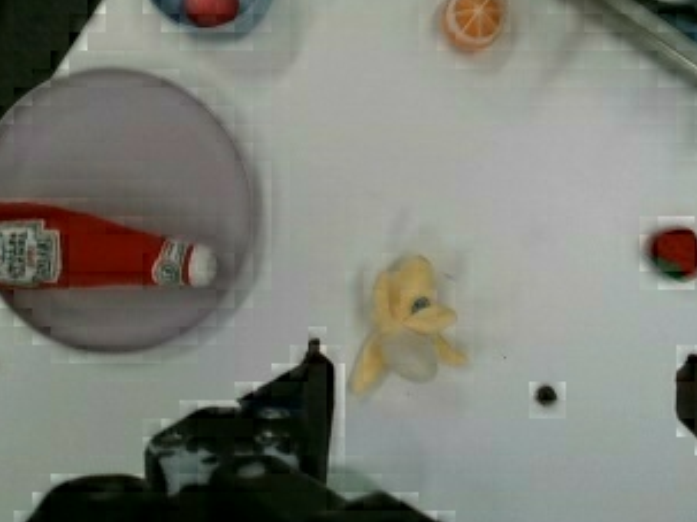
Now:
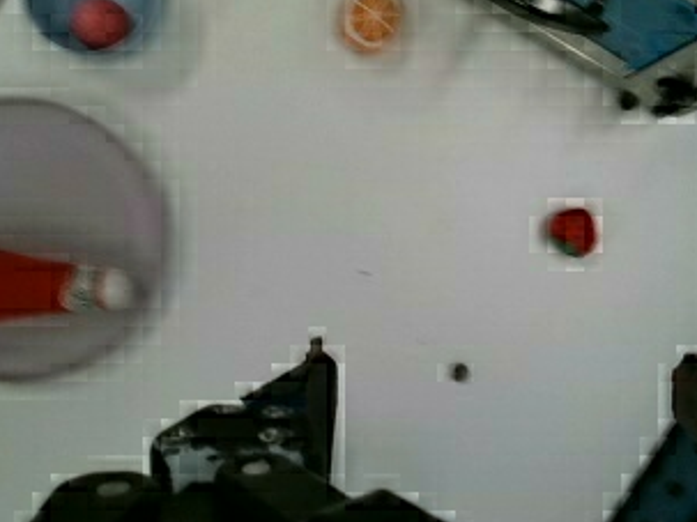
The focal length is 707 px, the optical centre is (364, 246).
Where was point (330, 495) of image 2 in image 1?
on the gripper
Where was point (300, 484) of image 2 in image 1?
on the gripper
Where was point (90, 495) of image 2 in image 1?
on the gripper
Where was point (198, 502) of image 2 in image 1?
on the gripper
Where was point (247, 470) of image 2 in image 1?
on the gripper
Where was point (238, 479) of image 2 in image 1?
on the gripper
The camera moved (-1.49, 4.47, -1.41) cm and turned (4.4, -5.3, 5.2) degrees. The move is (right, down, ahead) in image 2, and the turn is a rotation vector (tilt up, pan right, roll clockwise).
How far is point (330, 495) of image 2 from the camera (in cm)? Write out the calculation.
Match in image 1: it moves with the camera, so can't triangulate
Depth ≈ 9.5 cm
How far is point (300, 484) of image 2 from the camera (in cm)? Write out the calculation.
Match in image 1: it moves with the camera, so can't triangulate
Depth ≈ 9.9 cm
